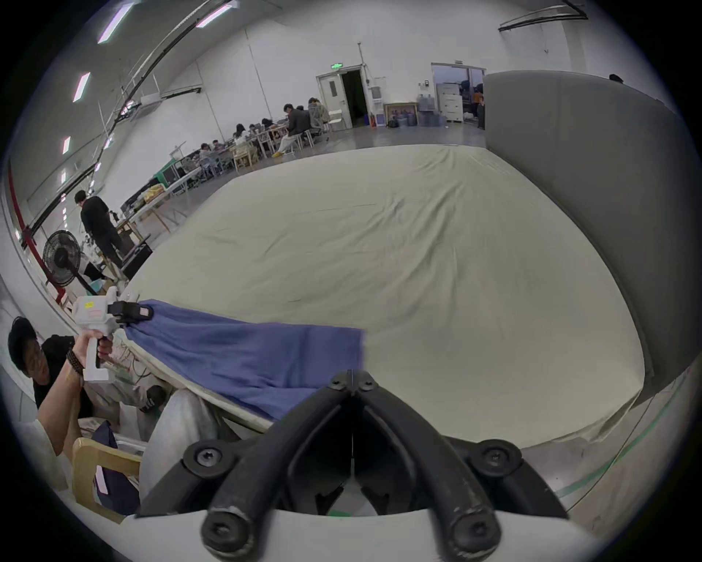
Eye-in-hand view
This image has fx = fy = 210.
Estimate the camera's range to the spot at <279, 134>. Reply in plain English.
Answer: The depth of the spot at <279, 134> is 4180 millimetres.
The spot at <232, 127> vs the spot at <222, 149>, which is nearer the lens? Reply in plain English.
Answer: Between the spot at <232, 127> and the spot at <222, 149>, the lens is nearest to the spot at <222, 149>.
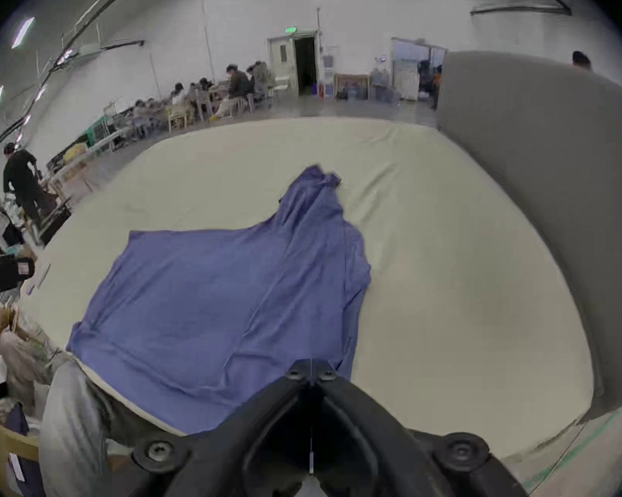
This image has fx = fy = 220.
Estimate the camera's range to the spot at <231, 279>. Reply in plain English.
Answer: The depth of the spot at <231, 279> is 339 millimetres.
The spot at <181, 153> vs the spot at <330, 195>, which is nearer the lens? Reply in plain English.
Answer: Between the spot at <181, 153> and the spot at <330, 195>, the lens is nearest to the spot at <330, 195>.
